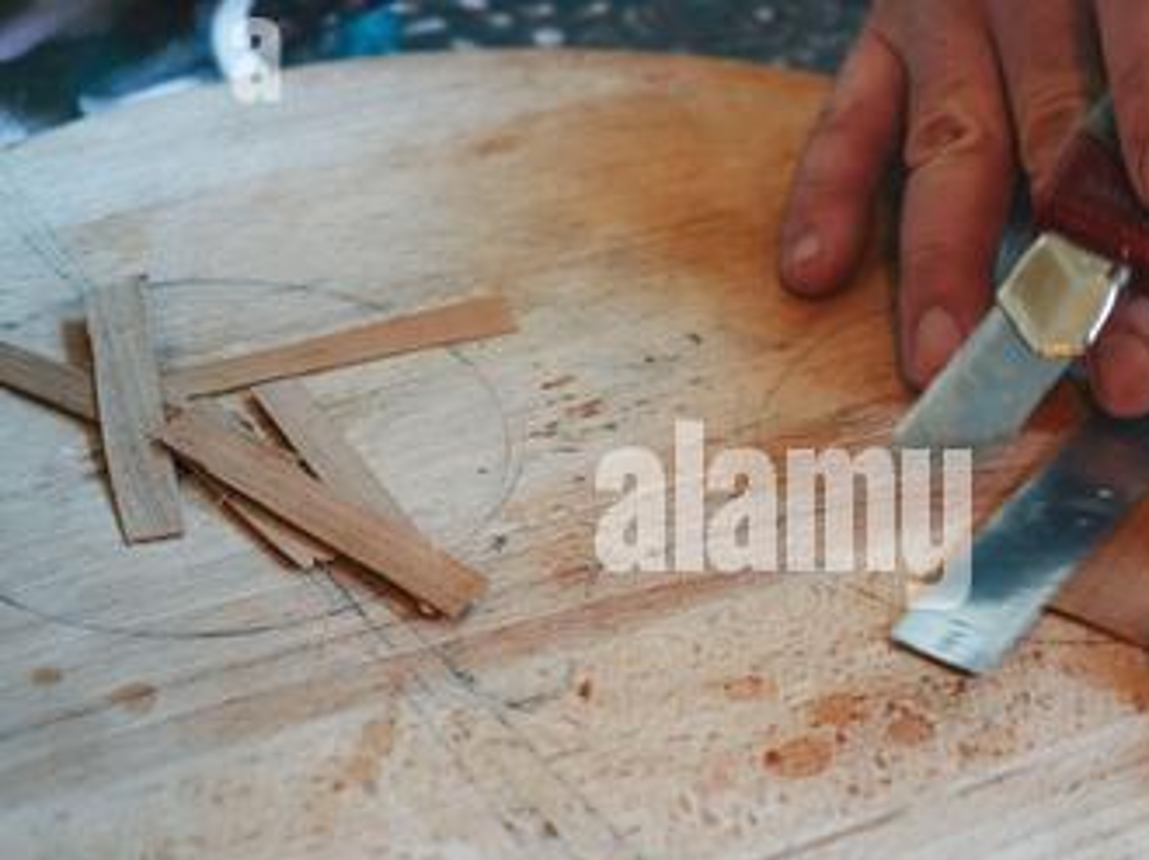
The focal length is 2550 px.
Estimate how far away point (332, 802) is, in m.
0.539
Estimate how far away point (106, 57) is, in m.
0.757
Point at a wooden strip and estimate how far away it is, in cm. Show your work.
Pixel: (349, 346)
Opposite edges: (165, 388), (510, 311)
Size in pixels = √((510 - 165)² + (388 - 311)²) = 353 px
True size ≈ 8.8 cm
Depth = focal length · true size / size in pixels = 2550 · 8.8 / 353 = 63.6 cm
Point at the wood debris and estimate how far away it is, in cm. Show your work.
Pixel: (325, 513)
Opposite edges: (168, 423), (478, 597)
Size in pixels = √((478 - 168)² + (597 - 423)²) = 355 px
True size ≈ 8.2 cm
Depth = focal length · true size / size in pixels = 2550 · 8.2 / 355 = 58.9 cm
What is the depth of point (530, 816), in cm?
53.8
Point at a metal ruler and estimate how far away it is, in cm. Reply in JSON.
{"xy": [1140, 443], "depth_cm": 62.2}
